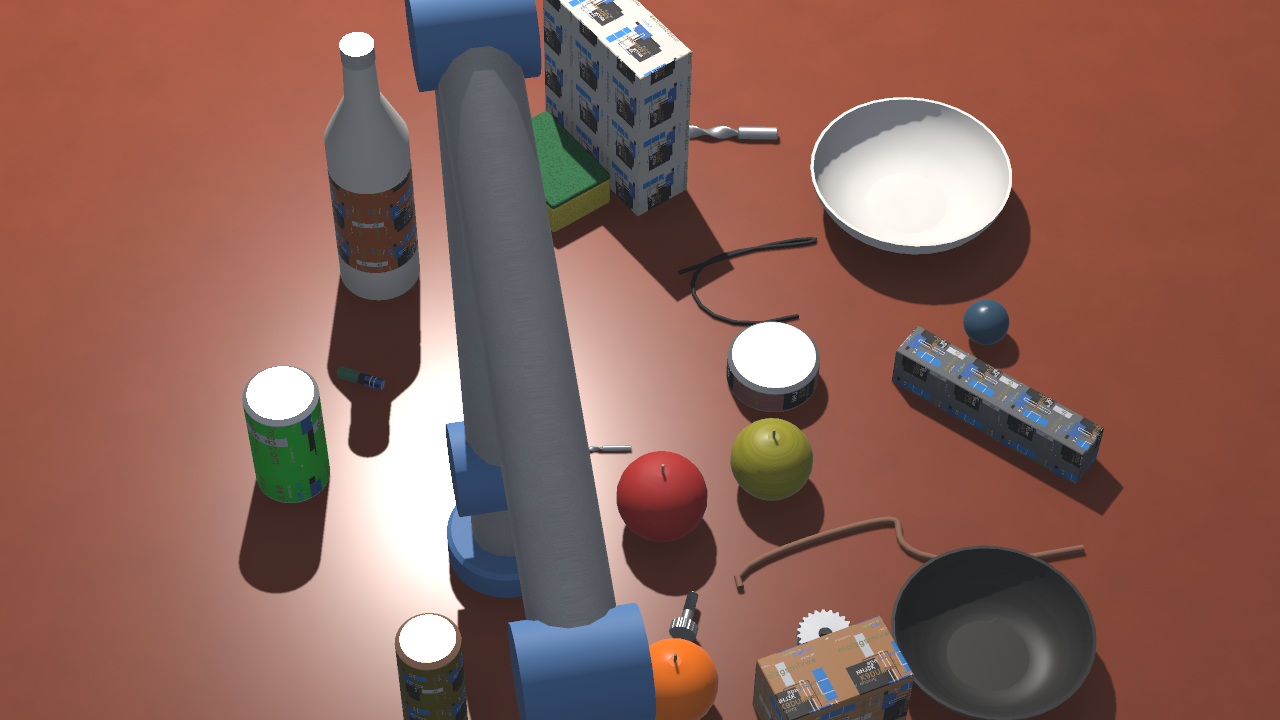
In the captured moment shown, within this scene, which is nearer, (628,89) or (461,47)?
(461,47)

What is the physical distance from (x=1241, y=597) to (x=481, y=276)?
827mm

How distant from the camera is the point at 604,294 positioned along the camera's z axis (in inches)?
95.52

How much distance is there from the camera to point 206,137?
254.6cm

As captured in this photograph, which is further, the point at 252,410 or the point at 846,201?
the point at 846,201

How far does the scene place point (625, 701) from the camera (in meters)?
1.687

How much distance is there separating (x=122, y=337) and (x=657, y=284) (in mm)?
505

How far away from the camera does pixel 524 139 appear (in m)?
1.786

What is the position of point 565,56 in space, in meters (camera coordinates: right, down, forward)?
(-0.071, -0.291, 2.447)

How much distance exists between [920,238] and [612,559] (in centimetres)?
47.4

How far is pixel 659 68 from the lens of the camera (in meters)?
2.347

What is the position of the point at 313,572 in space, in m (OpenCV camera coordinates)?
(-0.285, 0.185, 2.227)

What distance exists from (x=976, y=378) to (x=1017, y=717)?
1.147 feet

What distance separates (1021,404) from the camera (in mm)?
2293

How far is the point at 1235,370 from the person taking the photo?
7.804 ft

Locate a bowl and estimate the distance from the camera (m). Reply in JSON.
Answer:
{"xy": [994, 633], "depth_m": 2.193}

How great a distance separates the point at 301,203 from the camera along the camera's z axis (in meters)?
2.493
